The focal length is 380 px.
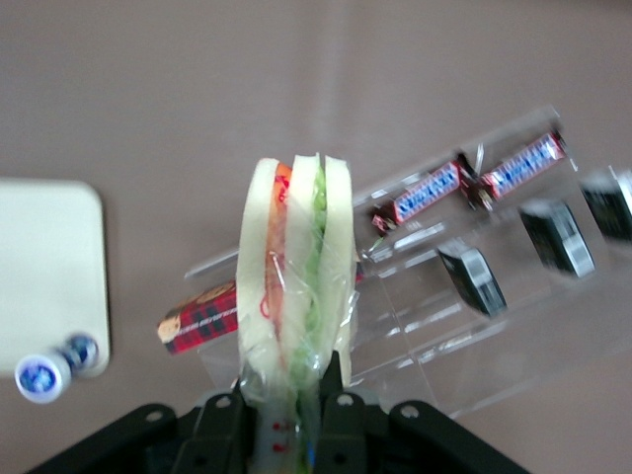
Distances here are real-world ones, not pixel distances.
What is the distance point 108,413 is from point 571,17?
0.830 m

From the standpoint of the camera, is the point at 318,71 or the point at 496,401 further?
the point at 496,401

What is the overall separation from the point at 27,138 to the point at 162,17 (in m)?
0.241

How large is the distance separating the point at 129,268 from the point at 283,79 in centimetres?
33.0

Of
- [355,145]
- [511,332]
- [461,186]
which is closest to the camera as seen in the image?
[461,186]

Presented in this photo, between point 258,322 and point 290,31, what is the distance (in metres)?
0.453

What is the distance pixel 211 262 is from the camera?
52.1 centimetres

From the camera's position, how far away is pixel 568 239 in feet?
1.229

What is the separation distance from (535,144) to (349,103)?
0.234 m

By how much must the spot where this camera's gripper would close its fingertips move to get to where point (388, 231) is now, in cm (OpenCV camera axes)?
(9.5, -6.1, 32.1)

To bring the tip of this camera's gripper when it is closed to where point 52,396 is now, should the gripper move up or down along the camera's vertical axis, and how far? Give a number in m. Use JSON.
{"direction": "down", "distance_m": 0.142}

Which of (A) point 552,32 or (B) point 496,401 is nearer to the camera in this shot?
(A) point 552,32

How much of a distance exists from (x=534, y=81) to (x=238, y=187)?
16.09 inches

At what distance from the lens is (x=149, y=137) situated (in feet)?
1.637

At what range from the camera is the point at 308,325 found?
13.6 cm

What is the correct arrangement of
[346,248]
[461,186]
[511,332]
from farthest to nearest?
1. [511,332]
2. [461,186]
3. [346,248]

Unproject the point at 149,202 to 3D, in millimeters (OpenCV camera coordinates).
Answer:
(-230, -47, 511)

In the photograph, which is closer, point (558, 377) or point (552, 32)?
point (552, 32)

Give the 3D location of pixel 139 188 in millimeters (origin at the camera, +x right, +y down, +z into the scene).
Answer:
(-242, -66, 508)

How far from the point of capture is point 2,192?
19.97 inches

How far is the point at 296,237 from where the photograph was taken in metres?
0.146

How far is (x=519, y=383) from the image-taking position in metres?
0.544

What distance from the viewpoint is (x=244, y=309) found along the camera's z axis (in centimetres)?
13.5

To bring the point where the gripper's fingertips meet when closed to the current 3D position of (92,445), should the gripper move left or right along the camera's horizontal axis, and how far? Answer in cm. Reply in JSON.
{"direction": "left", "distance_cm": 4.5}

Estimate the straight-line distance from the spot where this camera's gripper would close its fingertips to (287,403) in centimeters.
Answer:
3.1

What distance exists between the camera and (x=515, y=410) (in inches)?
21.67

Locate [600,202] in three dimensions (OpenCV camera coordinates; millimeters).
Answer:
(294, -36, 395)
